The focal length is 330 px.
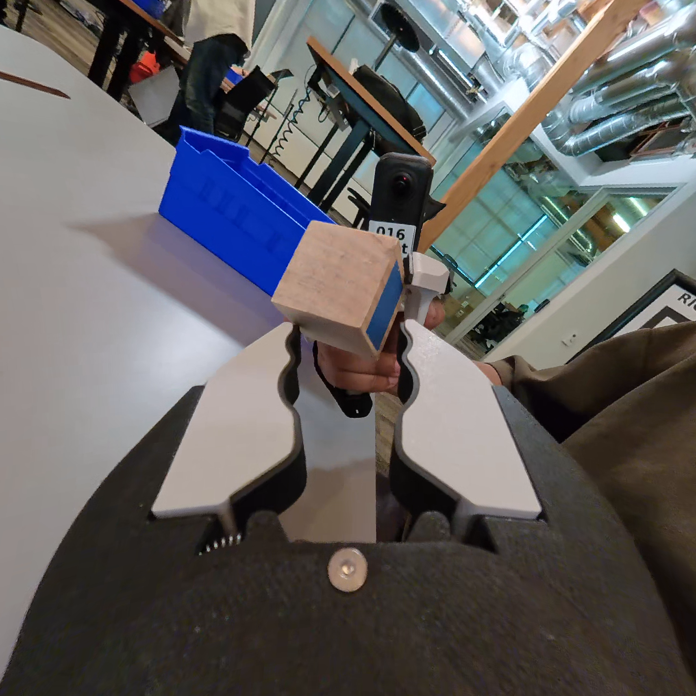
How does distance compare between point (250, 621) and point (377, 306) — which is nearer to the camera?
point (250, 621)

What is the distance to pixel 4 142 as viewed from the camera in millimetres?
311

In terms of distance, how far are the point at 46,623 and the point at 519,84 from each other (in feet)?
15.845

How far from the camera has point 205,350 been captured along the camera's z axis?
0.937ft

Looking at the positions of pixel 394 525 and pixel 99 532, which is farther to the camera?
pixel 394 525

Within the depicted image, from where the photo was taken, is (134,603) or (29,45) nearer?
(134,603)

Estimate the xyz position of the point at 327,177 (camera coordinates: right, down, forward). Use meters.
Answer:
(-0.102, -0.869, 1.656)

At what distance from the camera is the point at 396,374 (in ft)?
0.770

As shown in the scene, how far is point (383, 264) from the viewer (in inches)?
4.65

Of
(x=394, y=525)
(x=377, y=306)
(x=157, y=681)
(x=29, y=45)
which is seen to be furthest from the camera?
(x=29, y=45)

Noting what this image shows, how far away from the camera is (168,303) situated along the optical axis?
297 mm

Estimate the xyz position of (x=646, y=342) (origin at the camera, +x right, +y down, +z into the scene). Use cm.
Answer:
(29.4, -0.6, 31.7)

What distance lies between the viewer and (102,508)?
0.209 feet

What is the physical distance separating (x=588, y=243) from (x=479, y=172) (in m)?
2.549

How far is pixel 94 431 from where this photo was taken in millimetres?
181

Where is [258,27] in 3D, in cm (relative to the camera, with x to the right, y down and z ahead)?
(-122.0, -440.5, 448.7)

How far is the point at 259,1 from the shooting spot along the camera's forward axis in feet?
14.428

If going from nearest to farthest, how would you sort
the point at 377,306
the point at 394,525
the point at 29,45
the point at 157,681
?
the point at 157,681
the point at 377,306
the point at 394,525
the point at 29,45

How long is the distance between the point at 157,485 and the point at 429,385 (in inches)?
2.72

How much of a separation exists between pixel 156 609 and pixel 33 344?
0.716 feet

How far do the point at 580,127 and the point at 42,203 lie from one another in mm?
4399

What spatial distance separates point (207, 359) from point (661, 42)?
3.053 m

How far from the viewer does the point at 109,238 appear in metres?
0.311
